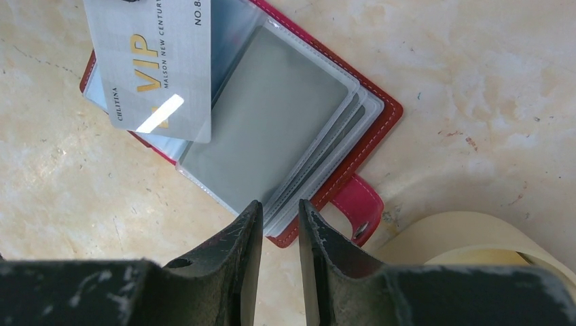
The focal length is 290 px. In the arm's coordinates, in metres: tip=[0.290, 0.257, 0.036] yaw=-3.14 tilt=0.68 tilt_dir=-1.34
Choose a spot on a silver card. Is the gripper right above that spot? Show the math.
Silver card: at (151, 33)
Going straight down, the gripper lands at: (282, 202)
Offset right in the picture ≈ -0.054 m
Offset up in the picture ≈ 0.080 m
Picture right, in the arm's axes = (cos(yaw), sin(yaw)) = (cos(-3.14), sin(-3.14)) = (-1.000, -0.002)
Picture up, in the arm's axes = (-sin(yaw), cos(yaw)) = (0.002, -1.000)
Move = offset right × picture right + offset up × picture up = -0.054 × (-1.000, -0.002) + 0.080 × (0.002, -1.000) = (0.054, -0.080) m
Target = tip + move = (0.290, 0.257) + (0.054, -0.080) = (0.344, 0.177) m
Length of the move = √(0.054² + (-0.080)²) = 0.097 m
Lined up (within 0.02 m)? 0.097 ≥ 0.02, so no
